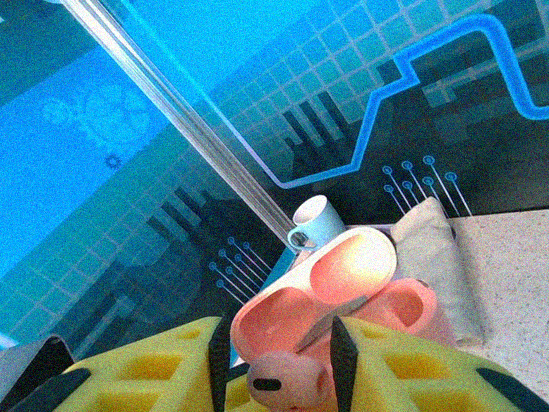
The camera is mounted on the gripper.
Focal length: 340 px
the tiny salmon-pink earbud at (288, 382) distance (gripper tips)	1.2 centimeters
